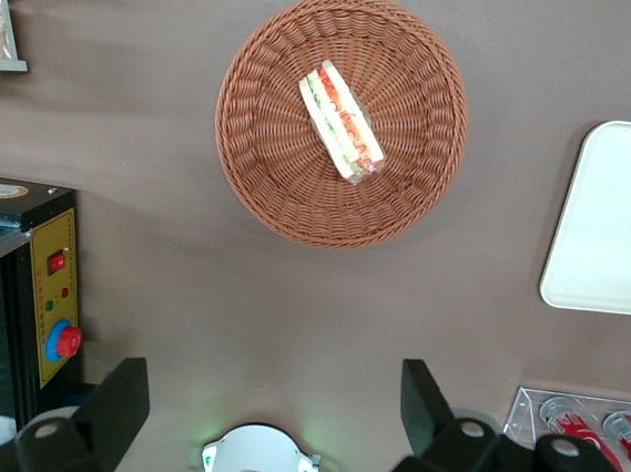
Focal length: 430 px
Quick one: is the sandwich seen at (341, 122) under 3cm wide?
No.

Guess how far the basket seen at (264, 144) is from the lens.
The depth is 21.7in.

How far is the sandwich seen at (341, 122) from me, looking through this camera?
Depth: 18.1in.

